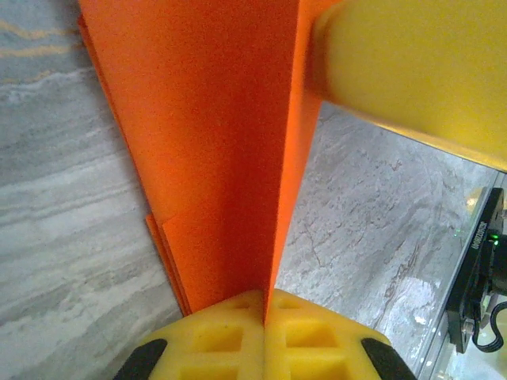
To be level with the grey marble @ [372, 249], the gripper must still advance 57 mm.
To line the gripper up with the grey marble @ [372, 249], it needs to move 55 mm to the right.
